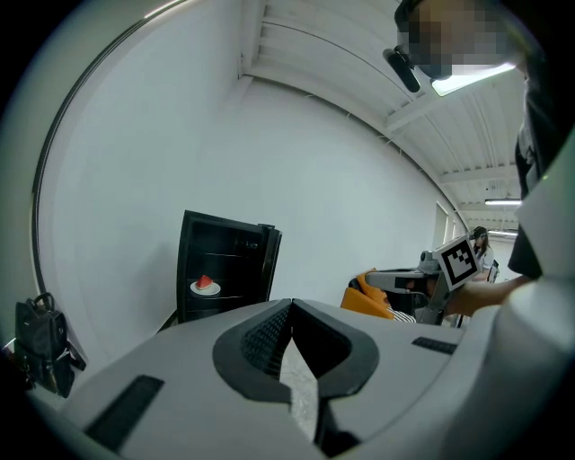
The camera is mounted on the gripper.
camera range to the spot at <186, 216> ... 43cm
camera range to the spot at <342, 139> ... 149cm
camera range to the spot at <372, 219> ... 161cm
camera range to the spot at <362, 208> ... 156cm
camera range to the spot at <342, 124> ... 149cm
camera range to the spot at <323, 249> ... 145cm
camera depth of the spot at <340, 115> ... 148cm
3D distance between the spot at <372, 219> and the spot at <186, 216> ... 187cm
